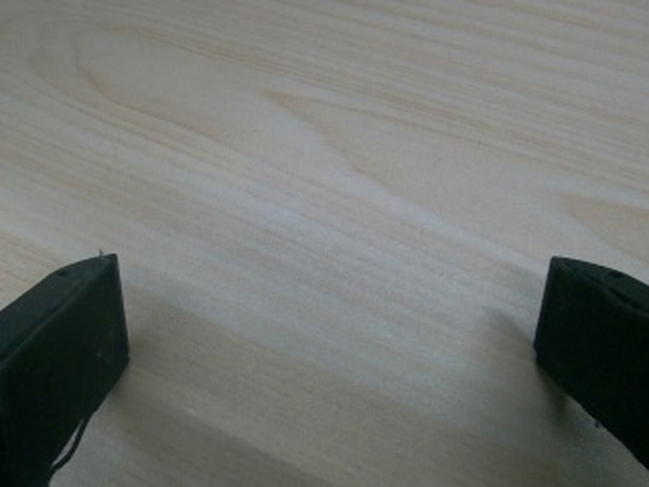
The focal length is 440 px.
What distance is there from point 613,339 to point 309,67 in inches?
4.33

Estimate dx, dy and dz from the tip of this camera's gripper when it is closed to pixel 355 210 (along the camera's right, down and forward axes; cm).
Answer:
(0.8, -1.5, 0.4)

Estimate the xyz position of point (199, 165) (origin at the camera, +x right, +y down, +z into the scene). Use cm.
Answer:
(-3.5, -2.2, 12.0)

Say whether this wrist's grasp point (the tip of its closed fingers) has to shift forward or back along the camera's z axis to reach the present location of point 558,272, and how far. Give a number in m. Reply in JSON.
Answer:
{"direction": "back", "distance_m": 0.031}

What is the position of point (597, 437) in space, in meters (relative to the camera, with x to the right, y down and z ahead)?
(0.057, 0.040, 0.096)

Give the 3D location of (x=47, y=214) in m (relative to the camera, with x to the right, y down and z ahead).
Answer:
(-0.073, -0.008, 0.110)

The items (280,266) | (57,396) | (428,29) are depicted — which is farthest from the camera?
(428,29)

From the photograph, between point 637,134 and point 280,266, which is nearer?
point 280,266

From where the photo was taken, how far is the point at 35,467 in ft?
0.18

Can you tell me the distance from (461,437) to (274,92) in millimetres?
105

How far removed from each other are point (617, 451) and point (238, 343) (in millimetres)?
82

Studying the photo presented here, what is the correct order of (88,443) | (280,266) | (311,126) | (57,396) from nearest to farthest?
(57,396) < (88,443) < (280,266) < (311,126)

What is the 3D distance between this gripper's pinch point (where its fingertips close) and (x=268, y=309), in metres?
0.02

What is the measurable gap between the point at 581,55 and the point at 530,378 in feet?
0.36

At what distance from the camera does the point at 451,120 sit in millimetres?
133

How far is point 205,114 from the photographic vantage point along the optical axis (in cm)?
12.9

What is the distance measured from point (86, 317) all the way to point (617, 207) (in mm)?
130

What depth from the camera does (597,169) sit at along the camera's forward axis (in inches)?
5.05

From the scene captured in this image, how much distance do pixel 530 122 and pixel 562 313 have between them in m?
0.07

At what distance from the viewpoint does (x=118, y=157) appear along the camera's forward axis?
0.393 feet

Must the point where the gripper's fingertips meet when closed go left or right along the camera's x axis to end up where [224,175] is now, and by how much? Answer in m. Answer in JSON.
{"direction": "left", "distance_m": 0.028}

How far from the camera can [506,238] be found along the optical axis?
11.6cm

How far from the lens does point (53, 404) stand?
6.0 centimetres

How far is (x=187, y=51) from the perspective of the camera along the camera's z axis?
0.14 m

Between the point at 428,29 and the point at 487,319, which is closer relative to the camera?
the point at 487,319

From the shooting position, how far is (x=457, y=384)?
9.8 cm

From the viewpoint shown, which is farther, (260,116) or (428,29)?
(428,29)
